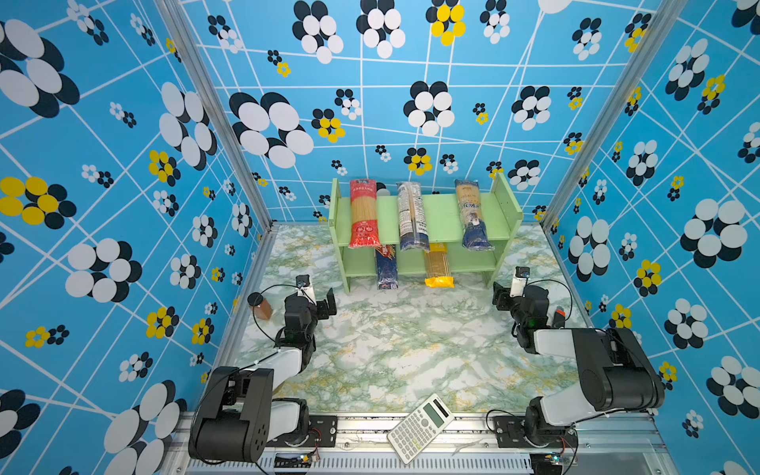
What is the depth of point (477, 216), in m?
0.81
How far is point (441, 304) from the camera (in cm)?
98.9
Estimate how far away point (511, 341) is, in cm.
90.4
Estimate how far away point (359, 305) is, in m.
0.99
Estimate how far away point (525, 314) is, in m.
0.74
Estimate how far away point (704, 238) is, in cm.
64.3
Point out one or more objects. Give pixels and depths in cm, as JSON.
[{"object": "clear grey spaghetti bag", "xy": [413, 230], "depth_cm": 78.6}, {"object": "blue Barilla pasta box", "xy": [386, 268], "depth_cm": 87.5}, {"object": "red spaghetti bag", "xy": [364, 228], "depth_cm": 77.9}, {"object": "yellow blue spaghetti bag", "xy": [475, 236], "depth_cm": 76.2}]
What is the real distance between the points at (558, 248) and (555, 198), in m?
0.20
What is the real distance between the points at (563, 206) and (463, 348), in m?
0.70
